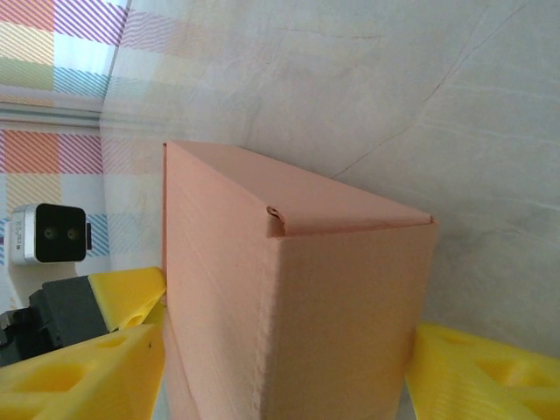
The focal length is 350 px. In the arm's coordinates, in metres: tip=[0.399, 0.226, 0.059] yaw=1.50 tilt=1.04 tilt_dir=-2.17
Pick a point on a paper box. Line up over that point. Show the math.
Paper box: at (298, 269)
Where the gripper would land: (281, 340)
Offset right in the image ~ 0.022 m
Offset up in the image ~ 0.024 m
Image right, in the arm's axes = (cos(yaw), sin(yaw)) = (cos(1.50), sin(1.50)) = (0.071, 0.997)
Image up, in the arm's axes = (-sin(yaw), cos(yaw)) = (-0.997, 0.071)
Move = offset right * image right + offset up * image up = 0.022 * (0.071, 0.997) + 0.024 * (-0.997, 0.071) = (-0.022, 0.024) m
Target = tip + move = (0.399, 0.226) + (-0.022, 0.024) = (0.377, 0.250) m
Distance to move = sqrt((-0.022)**2 + 0.024**2) = 0.033 m
Lined up already (within 0.02 m)? 0.033 >= 0.02, so no
